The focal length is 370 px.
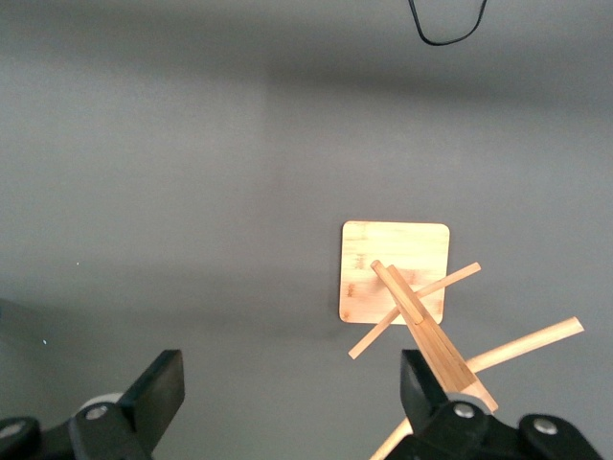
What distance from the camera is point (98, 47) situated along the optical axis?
55.2cm

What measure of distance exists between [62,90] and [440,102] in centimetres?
57.2

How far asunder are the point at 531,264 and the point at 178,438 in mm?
649

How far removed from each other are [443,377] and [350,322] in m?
0.32

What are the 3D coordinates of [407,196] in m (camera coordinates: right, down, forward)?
(0.149, -0.053, 0.564)

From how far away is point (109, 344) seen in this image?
0.61 metres

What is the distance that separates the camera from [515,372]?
0.60 metres

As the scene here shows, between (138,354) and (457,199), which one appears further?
(138,354)

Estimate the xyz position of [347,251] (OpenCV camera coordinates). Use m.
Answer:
(0.058, 0.031, 0.568)

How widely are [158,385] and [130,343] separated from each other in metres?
0.56

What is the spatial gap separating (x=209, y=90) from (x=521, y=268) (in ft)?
1.81

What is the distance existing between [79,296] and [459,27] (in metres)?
0.72

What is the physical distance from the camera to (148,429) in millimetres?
121

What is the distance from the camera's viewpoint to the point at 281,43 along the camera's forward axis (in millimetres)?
542

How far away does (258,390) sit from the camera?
615 millimetres

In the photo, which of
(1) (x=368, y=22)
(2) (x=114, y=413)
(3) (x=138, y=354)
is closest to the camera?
(2) (x=114, y=413)

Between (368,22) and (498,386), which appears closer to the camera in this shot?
(368,22)

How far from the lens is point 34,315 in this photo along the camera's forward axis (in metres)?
0.61

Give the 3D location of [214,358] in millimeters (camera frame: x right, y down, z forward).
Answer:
(-157, 211, 611)

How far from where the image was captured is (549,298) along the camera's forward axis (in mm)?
578

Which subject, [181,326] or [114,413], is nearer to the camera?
[114,413]

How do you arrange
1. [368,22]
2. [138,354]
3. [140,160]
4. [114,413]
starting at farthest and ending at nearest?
[138,354] → [140,160] → [368,22] → [114,413]

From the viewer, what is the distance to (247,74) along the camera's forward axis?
54.9cm
